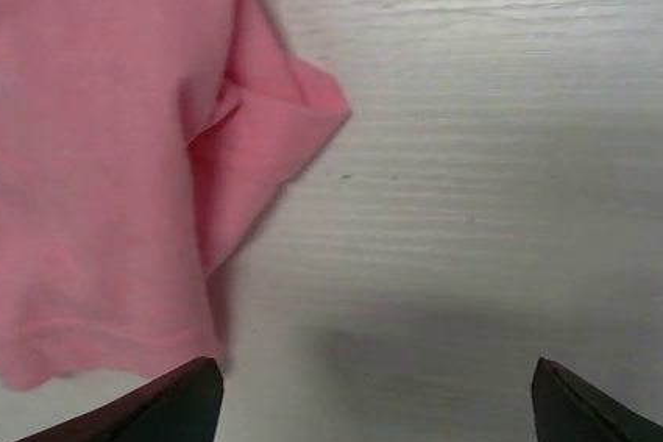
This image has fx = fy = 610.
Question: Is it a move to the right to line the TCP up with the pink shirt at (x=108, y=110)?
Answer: nope

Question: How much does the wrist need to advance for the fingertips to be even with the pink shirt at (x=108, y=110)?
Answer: 4.9 centimetres

